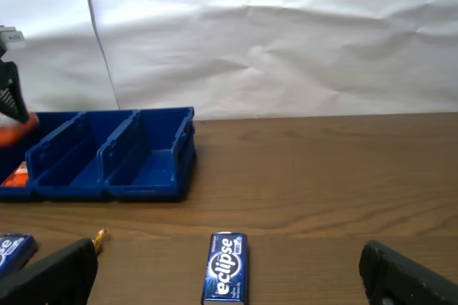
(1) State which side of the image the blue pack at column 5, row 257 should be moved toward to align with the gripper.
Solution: right
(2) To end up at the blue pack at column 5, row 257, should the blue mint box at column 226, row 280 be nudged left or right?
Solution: left
